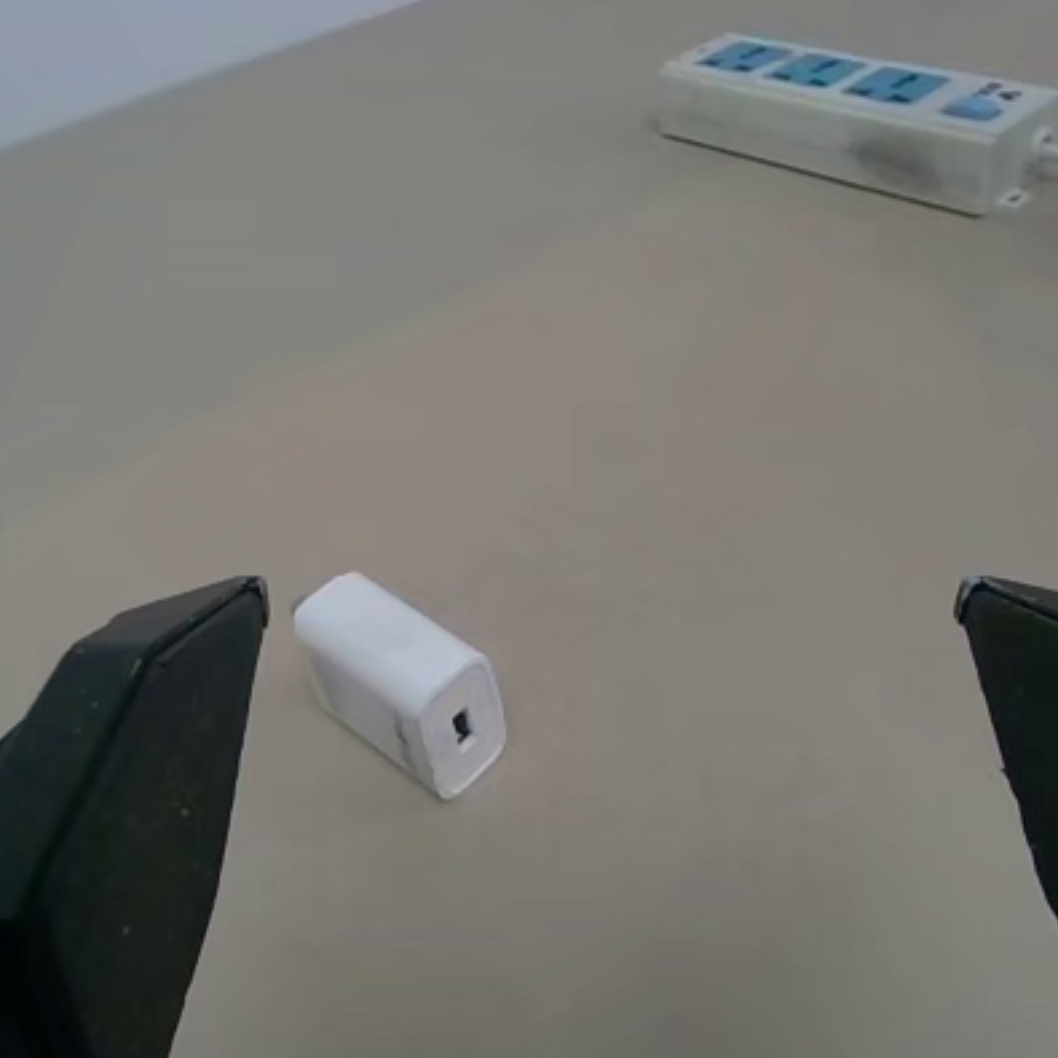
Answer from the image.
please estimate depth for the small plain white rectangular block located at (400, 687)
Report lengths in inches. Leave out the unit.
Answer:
8.4
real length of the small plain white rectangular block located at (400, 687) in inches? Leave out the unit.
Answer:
2.1
